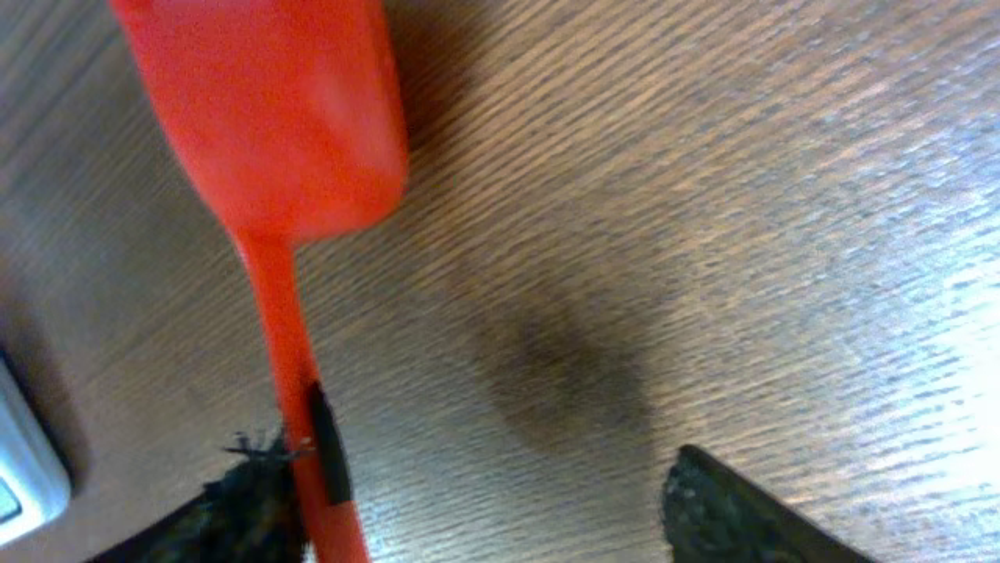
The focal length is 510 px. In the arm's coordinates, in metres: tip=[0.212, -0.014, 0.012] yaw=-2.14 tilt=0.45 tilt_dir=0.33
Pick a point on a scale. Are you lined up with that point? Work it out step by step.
Scale: pixel (33, 471)
Where the gripper would land: (531, 417)
Gap right in the image ≈ -0.177 m
Gap up in the image ≈ -0.044 m
Image right, in the arm's axes = (cos(yaw), sin(yaw)) = (cos(-2.14), sin(-2.14)) = (-0.539, -0.842)
Image up, in the arm's axes = (-sin(yaw), cos(yaw)) = (0.842, -0.539)
Move = gap right · image right + gap up · image up = -0.177 · (-0.539, -0.842) + (-0.044) · (0.842, -0.539) = (0.058, 0.173) m
Goal = tip + move = (0.212, -0.014) + (0.058, 0.173) = (0.270, 0.159) m
Distance to move = √(0.058² + 0.173²) = 0.182 m
Lined up (within 0.02 m)? 0.182 ≥ 0.02, so no
